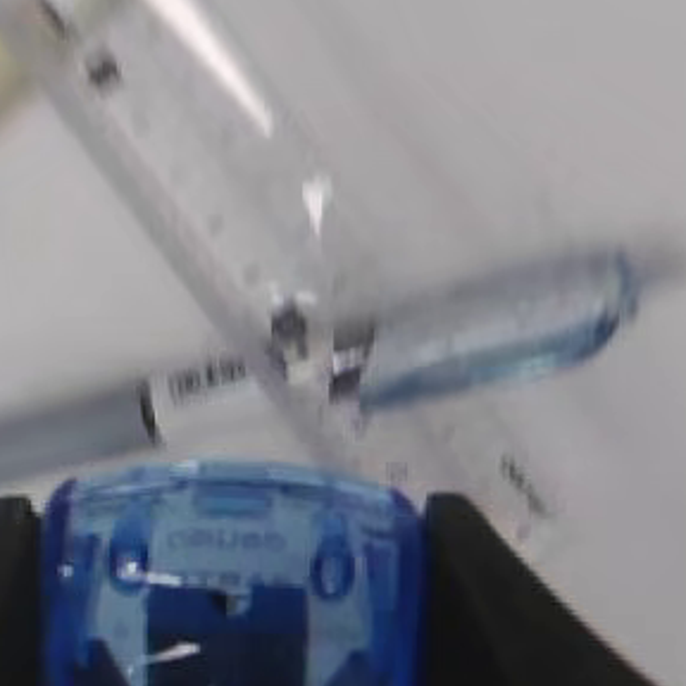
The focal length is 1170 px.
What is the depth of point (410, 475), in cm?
20.0
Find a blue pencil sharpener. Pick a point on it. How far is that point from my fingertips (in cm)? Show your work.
Where the fingertips would meet: pixel (220, 529), depth ≈ 12.1 cm
Blue pencil sharpener: pixel (227, 658), depth ≈ 10.4 cm
Ahead = object depth − fingertip depth = 10.4 − 12.1 = -1.7 cm
Right of the fingertips ≈ 0.1 cm
Down from the fingertips ≈ 0.8 cm
Total distance = √(ahead² + right² + down²) = √((-1.7)² + 0.1² + 0.8²) = 1.9 cm
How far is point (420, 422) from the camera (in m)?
0.200
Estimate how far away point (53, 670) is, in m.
0.105
